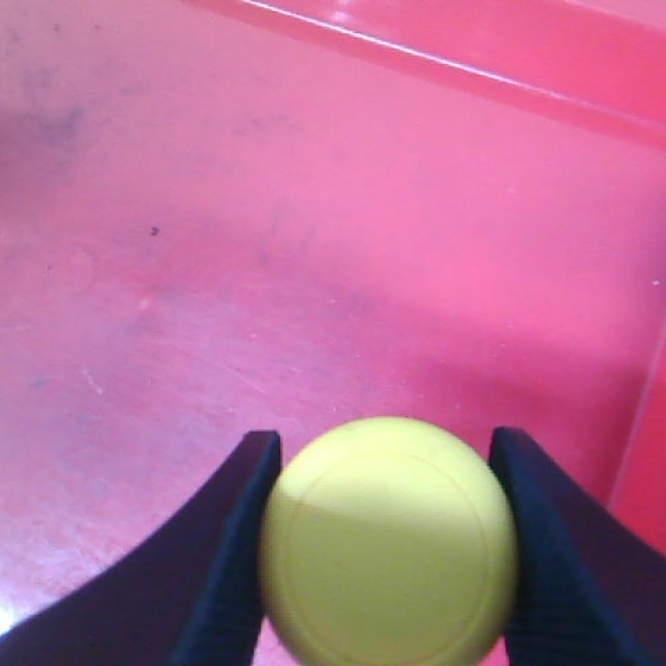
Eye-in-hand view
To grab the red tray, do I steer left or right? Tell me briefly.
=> Right, I think.
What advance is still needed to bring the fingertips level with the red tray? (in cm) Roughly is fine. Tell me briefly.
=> Approx. 11 cm.
